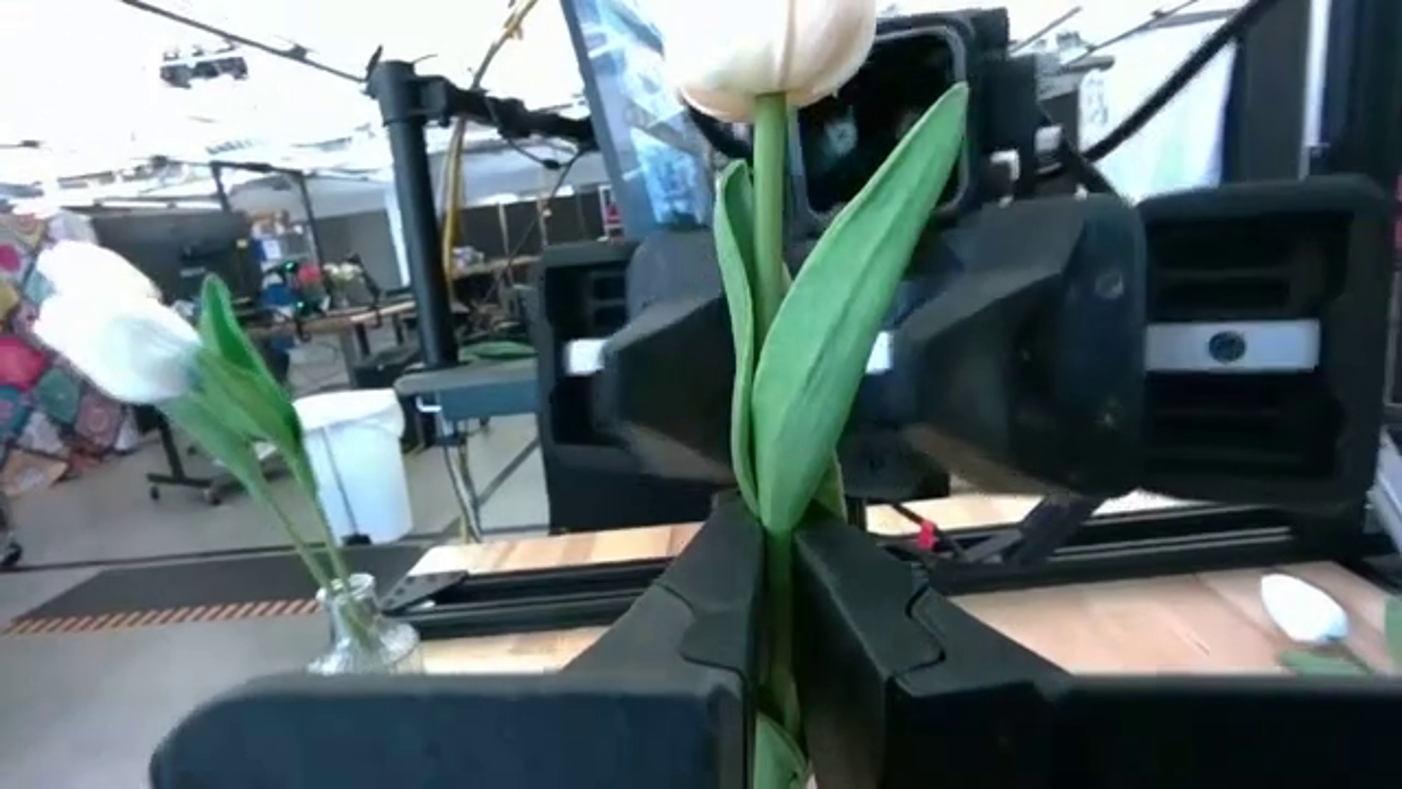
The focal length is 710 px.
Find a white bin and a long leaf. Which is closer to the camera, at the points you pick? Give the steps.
White bin: at (353, 419), depth ≈ 275.4 cm
Long leaf: at (811, 371), depth ≈ 9.2 cm
Compare the depths: 9.2 < 275.4
Closer to the camera: long leaf
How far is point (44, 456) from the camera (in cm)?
413.9
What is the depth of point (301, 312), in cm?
425.3
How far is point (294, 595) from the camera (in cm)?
254.4
